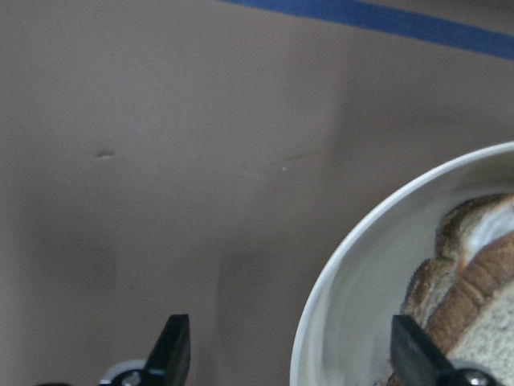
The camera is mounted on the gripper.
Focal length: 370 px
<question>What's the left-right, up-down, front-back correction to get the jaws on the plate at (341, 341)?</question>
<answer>Right by 2.8 centimetres, down by 1.6 centimetres, forward by 1.9 centimetres.</answer>
